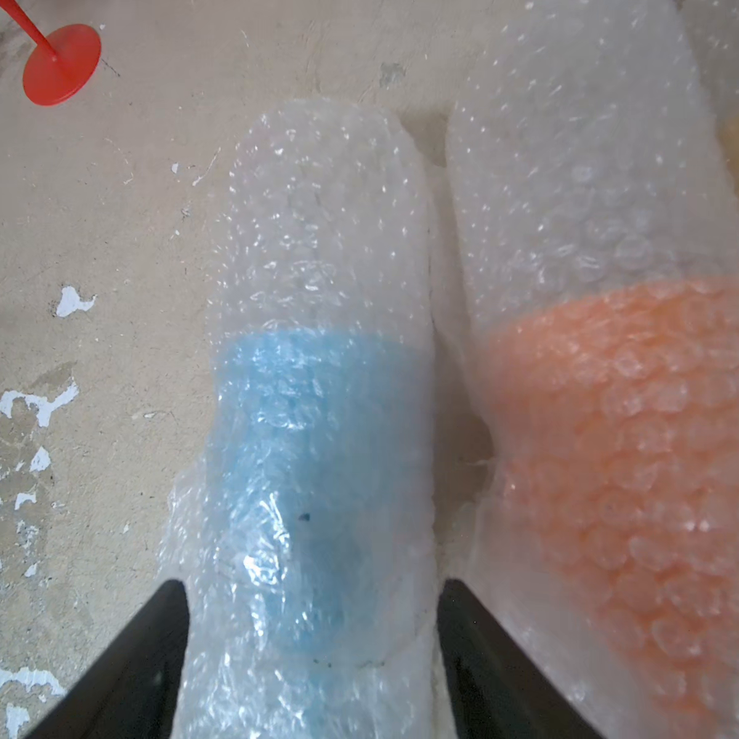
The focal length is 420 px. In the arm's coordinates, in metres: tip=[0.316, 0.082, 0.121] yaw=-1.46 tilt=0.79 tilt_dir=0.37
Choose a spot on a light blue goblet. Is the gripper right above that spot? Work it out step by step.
Light blue goblet: at (316, 448)
Going straight down, the gripper lands at: (336, 583)
Gap right in the picture: about -0.005 m
Gap up in the picture: about 0.036 m
Picture right, in the arm's axes = (cos(yaw), sin(yaw)) = (cos(-1.46), sin(-1.46)) = (0.111, -0.994)
Picture up, in the arm's axes = (-sin(yaw), cos(yaw)) = (0.994, 0.111)
Move = gap right * picture right + gap up * picture up = -0.005 * (0.111, -0.994) + 0.036 * (0.994, 0.111) = (0.035, 0.009) m
New position = tip + move = (0.316, 0.082) + (0.035, 0.009) = (0.351, 0.091) m
Distance to move = sqrt(0.035^2 + 0.009^2) = 0.036 m
Lined up (within 0.02 m)? 0.036 >= 0.02, so no
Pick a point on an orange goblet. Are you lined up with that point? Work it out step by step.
Orange goblet: at (649, 448)
Going straight down, the gripper lands at: (336, 583)
Gap right in the picture: about 0.084 m
Gap up in the picture: about 0.034 m
Picture right, in the arm's axes = (cos(yaw), sin(yaw)) = (cos(-1.46), sin(-1.46)) = (0.111, -0.994)
Picture up, in the arm's axes = (-sin(yaw), cos(yaw)) = (0.994, 0.111)
Move = gap right * picture right + gap up * picture up = 0.084 * (0.111, -0.994) + 0.034 * (0.994, 0.111) = (0.043, -0.080) m
New position = tip + move = (0.316, 0.082) + (0.043, -0.080) = (0.359, 0.002) m
Distance to move = sqrt(0.043^2 + (-0.080)^2) = 0.091 m
Lined up (within 0.02 m)? 0.091 >= 0.02, so no
